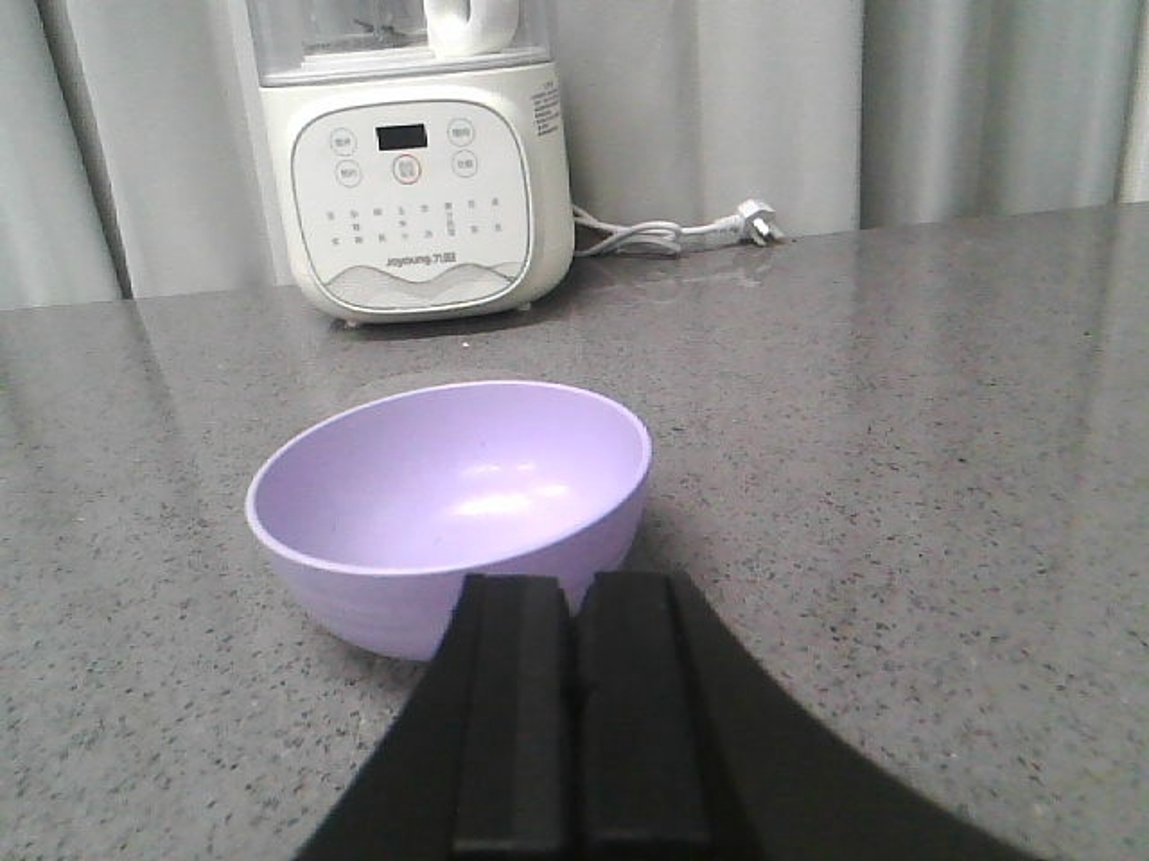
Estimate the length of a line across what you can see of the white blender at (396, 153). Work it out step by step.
True span ≈ 18.9 cm
Opposite edges: (273, 168), (562, 133)
Span in the image = √((562 − 273)² + (168 − 133)²) = 291 px
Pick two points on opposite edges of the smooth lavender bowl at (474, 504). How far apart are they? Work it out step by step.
True span ≈ 12.3 cm
Opposite edges: (276, 572), (650, 444)
Span in the image = √((650 − 276)² + (572 − 444)²) = 395 px
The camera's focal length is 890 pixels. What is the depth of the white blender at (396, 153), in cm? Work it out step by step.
Distance = focal length × true span / span in the image = 890 × 18.9 / 291 = 57.8 cm
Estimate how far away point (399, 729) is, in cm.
8.2
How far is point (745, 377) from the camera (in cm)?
49.6
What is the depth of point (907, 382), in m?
0.470
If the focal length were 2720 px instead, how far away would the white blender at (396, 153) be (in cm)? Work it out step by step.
Distance = focal length × true span / span in the image = 2720 × 18.9 / 291 = 176.7 cm
